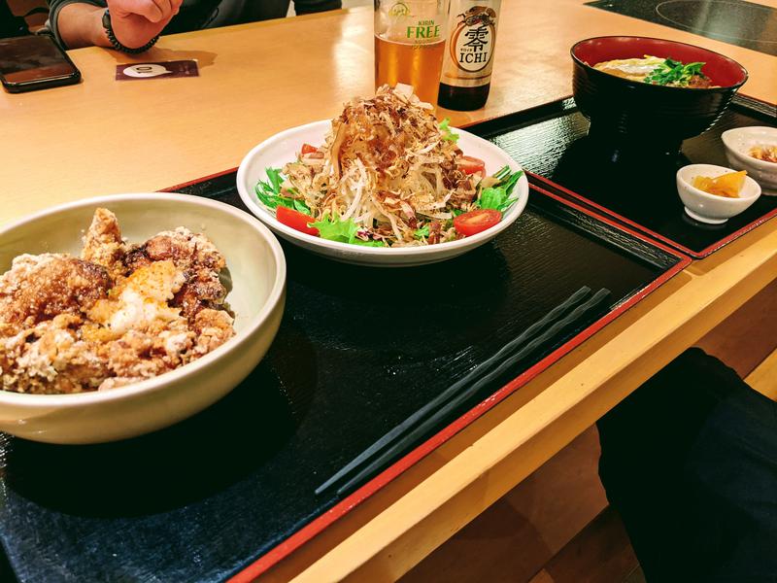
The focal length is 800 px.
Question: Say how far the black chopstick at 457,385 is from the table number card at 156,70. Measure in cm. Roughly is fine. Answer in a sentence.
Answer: A straight line from the black chopstick at 457,385 to the table number card at 156,70 would be 57 centimeters long.

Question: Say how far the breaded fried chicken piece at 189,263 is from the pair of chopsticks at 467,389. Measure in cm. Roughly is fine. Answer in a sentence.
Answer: A straight line from the breaded fried chicken piece at 189,263 to the pair of chopsticks at 467,389 would be 17 centimeters long.

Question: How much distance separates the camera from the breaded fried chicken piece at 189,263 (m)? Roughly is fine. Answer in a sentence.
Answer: Relative to the camera, the breaded fried chicken piece at 189,263 sits at a depth of 0.45 meters.

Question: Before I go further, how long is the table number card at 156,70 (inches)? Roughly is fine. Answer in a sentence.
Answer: Judging from the image, the table number card at 156,70 is about 3 inches long.

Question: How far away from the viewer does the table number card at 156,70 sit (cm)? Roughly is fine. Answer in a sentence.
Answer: The depth of the table number card at 156,70 is 85 centimeters.

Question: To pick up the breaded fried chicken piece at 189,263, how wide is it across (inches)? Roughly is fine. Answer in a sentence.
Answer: Width-wise, the breaded fried chicken piece at 189,263 comes in at 2 inches.

